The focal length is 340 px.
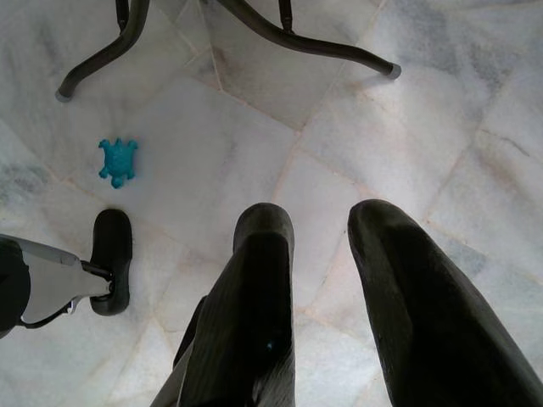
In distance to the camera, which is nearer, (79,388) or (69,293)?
(69,293)

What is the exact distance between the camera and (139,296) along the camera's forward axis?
0.651 m

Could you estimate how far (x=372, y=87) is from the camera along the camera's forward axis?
0.640 meters

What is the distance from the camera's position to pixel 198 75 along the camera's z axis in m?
0.648

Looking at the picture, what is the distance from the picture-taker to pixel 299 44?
0.509 meters

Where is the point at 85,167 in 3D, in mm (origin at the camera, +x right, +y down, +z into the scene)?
(-357, -66, 653)

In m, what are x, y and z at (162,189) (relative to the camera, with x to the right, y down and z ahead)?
(-0.207, -0.023, 0.647)

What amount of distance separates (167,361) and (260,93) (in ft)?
1.764

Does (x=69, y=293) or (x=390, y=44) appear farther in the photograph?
(x=390, y=44)

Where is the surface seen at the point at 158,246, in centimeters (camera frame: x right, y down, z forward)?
(-21.5, 8.4, 64.9)

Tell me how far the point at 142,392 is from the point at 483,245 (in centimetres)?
70.0

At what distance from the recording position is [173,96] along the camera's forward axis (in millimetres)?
648

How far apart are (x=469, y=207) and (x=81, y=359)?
792 mm

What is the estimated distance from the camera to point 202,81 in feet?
2.123

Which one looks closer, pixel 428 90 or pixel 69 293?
pixel 69 293

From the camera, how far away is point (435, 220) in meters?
0.637

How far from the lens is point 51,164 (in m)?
0.657

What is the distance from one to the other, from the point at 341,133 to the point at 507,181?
322 mm

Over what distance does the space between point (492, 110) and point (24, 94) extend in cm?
89.6

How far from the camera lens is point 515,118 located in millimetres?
633

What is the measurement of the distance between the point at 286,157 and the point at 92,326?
0.492m
